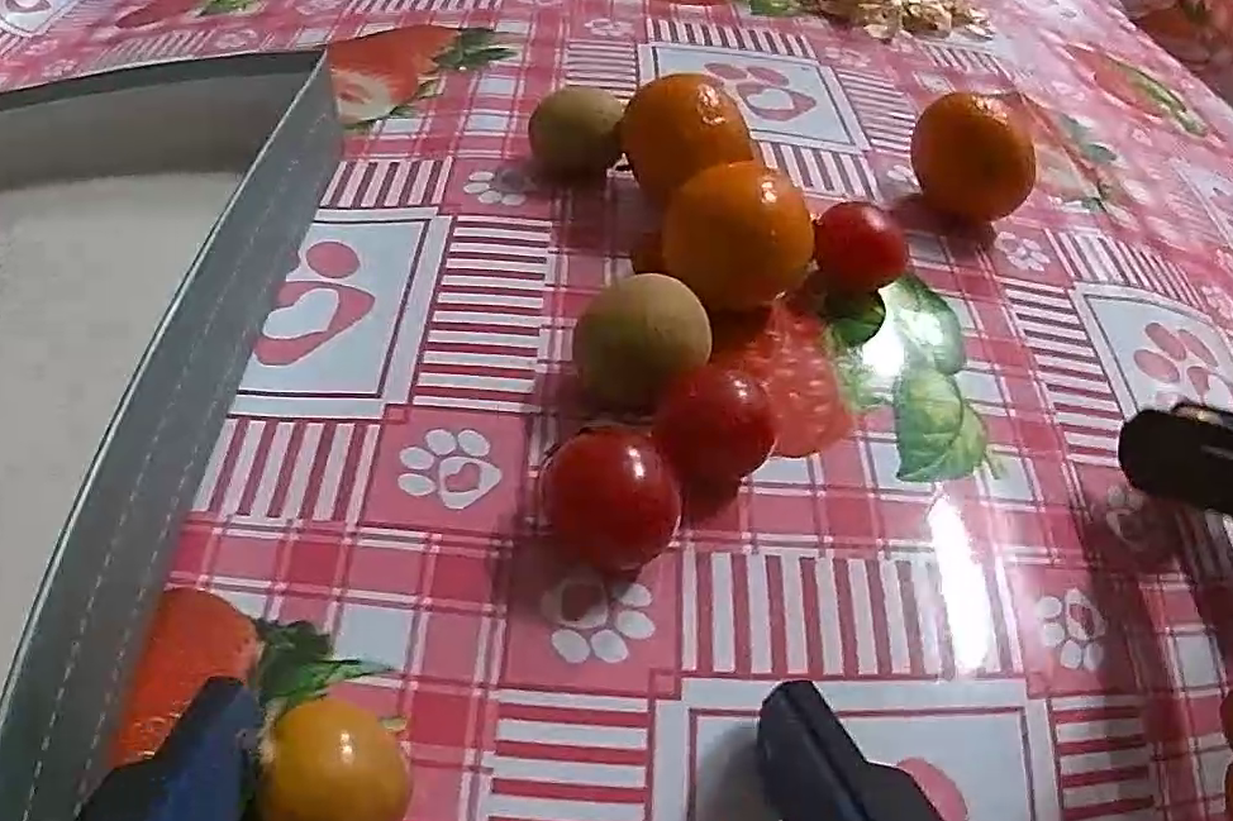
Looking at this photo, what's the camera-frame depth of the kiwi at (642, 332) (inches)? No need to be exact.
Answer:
6 in
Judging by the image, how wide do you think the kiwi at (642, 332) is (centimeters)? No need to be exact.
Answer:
3 cm
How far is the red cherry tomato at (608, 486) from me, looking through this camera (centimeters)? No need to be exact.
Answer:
13 cm
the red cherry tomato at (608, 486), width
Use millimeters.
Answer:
22 mm
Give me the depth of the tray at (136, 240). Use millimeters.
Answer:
192 mm
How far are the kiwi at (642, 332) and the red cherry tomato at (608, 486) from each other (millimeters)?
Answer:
35 mm
